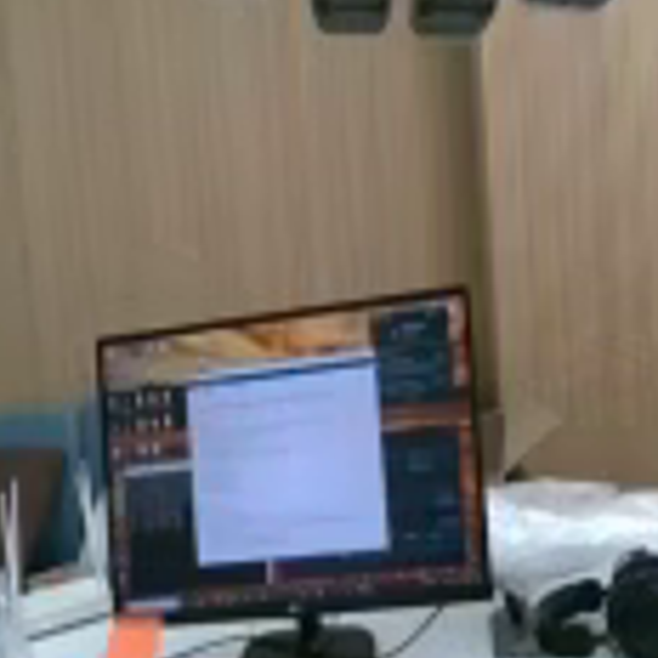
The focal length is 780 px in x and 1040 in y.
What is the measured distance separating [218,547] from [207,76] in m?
1.79

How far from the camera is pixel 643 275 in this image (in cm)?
253.7

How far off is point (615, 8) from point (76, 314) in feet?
6.32

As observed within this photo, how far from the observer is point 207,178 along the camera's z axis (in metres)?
2.63

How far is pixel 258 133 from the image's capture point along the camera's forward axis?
8.642ft

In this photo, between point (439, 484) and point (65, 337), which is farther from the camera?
point (65, 337)

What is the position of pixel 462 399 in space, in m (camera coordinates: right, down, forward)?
(0.177, 0.071, 1.047)

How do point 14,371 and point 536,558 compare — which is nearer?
point 536,558

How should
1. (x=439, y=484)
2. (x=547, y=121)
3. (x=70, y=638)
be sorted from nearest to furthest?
(x=439, y=484), (x=70, y=638), (x=547, y=121)

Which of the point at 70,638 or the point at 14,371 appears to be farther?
the point at 14,371

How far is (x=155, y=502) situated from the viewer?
1093mm

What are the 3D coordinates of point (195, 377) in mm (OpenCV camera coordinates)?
(-189, 51, 1094)

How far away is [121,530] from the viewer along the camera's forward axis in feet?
3.60

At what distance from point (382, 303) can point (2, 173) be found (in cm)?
197.8

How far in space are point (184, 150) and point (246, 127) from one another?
0.721ft

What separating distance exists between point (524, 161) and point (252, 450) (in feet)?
5.51

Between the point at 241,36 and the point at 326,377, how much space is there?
1.76m

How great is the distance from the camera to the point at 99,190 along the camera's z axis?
262.1 centimetres

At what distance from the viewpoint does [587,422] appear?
2538 millimetres

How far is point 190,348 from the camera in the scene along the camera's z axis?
1.10 metres

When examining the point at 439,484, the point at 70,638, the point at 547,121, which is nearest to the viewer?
the point at 439,484

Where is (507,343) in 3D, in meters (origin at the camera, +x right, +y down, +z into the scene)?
(0.568, 0.034, 2.509)

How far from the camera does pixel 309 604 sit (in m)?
1.06
